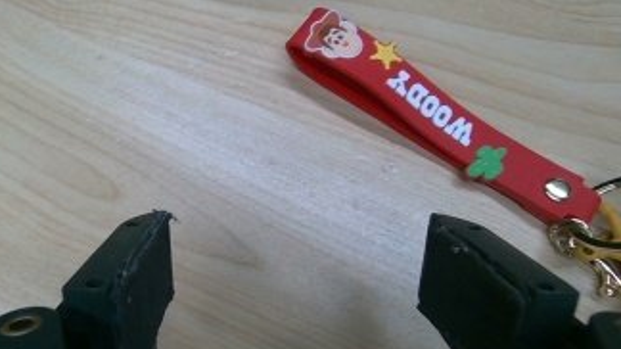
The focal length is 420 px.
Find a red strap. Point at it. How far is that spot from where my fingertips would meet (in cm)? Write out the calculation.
Where the fingertips would meet: pixel (294, 250), depth: about 11.2 cm
Red strap: pixel (353, 64), depth: about 12.9 cm
Ahead = object depth - fingertip depth = 12.9 - 11.2 = 1.7 cm
Right of the fingertips: about 2.0 cm
Down from the fingertips: about -5.7 cm
Distance = sqrt(ahead^2 + right^2 + down^2) = sqrt(1.7^2 + 2.0^2 + (-5.7)^2) = 6.3 cm
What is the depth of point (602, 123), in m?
0.142
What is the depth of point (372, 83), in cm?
12.9
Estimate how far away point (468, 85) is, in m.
0.145
